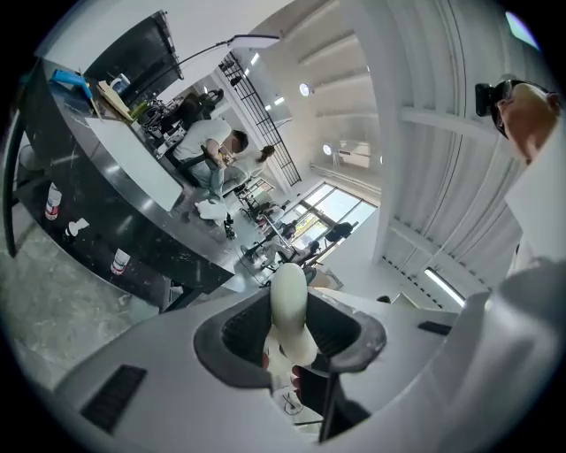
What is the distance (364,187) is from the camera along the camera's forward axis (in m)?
5.086

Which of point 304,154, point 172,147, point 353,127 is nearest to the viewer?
point 172,147

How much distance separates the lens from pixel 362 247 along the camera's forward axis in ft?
13.584

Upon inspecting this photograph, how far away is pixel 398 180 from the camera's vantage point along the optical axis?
1508 millimetres

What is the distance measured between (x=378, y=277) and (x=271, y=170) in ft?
20.755

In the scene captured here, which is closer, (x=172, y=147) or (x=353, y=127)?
(x=172, y=147)

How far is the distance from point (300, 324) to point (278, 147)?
23.157 ft

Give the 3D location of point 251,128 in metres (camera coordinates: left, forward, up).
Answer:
(1.473, 4.965, 4.052)

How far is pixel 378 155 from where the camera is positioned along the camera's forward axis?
4.566m

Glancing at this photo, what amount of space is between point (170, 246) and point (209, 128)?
1.214 metres

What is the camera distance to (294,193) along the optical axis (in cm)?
716.1

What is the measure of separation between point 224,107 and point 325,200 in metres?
6.116

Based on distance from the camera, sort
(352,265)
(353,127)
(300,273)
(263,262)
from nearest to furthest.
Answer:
(300,273) < (263,262) < (352,265) < (353,127)

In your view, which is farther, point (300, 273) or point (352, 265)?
point (352, 265)

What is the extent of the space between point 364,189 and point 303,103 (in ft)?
16.336

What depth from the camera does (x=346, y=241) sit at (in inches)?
177.95

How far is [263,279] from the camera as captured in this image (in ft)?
7.680

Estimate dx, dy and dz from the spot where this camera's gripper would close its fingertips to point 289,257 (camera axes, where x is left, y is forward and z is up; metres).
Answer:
(-0.069, 2.622, -0.656)

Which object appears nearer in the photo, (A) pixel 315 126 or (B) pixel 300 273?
(B) pixel 300 273

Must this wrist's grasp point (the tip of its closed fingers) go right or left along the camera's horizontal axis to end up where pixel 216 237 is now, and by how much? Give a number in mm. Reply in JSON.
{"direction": "left", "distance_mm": 314}

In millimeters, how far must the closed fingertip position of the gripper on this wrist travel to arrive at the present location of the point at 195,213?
574

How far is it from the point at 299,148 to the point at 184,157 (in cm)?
662.6

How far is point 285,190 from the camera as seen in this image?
23.930ft

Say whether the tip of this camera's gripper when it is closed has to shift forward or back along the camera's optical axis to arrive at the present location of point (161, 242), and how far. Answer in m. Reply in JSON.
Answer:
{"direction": "forward", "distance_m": 0.176}

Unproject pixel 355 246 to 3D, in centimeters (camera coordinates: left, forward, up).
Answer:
(-240.4, 426.1, -80.7)

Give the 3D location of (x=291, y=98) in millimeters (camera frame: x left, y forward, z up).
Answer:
(-250, 4827, 5712)

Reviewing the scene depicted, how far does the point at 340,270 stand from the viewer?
13.306 ft
